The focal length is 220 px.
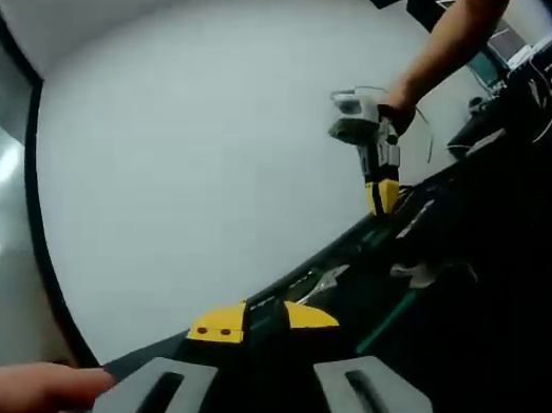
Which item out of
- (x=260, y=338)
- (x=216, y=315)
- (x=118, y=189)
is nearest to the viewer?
(x=216, y=315)

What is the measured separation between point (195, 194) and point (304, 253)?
39.0cm

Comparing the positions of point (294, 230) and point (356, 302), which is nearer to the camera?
point (356, 302)

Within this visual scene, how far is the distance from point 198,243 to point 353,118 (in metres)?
0.54

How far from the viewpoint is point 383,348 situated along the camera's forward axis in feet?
0.29

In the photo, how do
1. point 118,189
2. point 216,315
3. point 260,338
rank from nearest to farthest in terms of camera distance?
point 216,315
point 260,338
point 118,189

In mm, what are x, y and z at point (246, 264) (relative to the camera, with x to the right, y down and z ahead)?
(-87, 175, 647)

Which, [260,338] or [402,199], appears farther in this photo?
[402,199]

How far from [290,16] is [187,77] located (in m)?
0.87

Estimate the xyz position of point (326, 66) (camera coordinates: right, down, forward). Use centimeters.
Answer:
(26.6, -69.6, 94.1)

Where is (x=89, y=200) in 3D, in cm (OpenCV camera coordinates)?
(-64.5, -1.9, 57.5)

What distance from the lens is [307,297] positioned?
24.6 centimetres

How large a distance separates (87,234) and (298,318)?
0.79 metres

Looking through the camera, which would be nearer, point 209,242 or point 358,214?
point 209,242

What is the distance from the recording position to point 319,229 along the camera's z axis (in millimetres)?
723

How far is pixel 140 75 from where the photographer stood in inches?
28.85

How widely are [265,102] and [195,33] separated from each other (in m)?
0.63

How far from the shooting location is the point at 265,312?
0.27 meters

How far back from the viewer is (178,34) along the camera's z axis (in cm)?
83.7

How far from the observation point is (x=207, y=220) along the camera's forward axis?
0.65m

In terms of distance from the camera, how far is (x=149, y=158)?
659 mm

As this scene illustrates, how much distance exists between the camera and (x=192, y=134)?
712 millimetres

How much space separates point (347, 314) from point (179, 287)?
572 mm
